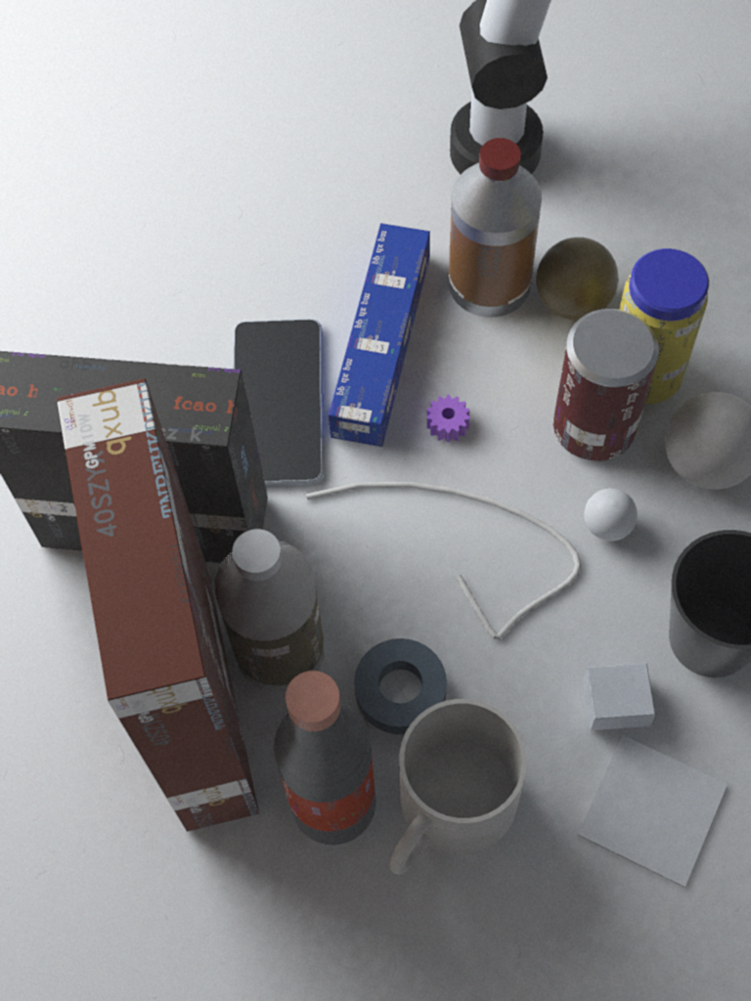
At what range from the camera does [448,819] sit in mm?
901

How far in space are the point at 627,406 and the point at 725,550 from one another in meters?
0.128

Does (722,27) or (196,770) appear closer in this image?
(196,770)

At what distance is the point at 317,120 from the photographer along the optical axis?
1.277 meters

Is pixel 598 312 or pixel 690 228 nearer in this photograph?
pixel 598 312

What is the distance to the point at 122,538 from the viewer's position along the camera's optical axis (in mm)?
777

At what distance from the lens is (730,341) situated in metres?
1.162

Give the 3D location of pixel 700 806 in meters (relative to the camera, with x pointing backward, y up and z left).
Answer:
(-0.989, -0.214, -0.227)

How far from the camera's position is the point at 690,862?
97.2 cm

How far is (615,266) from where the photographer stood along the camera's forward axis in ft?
3.734

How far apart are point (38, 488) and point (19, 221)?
0.341 metres

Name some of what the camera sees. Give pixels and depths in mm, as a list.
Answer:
- can (604, 383): 1009 mm
- mug (458, 780): 1000 mm

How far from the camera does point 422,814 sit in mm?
915

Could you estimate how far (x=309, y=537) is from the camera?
1.092 meters

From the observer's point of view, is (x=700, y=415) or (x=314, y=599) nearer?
(x=314, y=599)

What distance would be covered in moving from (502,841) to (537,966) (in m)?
0.086

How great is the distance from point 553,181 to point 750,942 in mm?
651

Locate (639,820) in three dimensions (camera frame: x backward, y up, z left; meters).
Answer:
(-0.985, -0.222, -0.183)
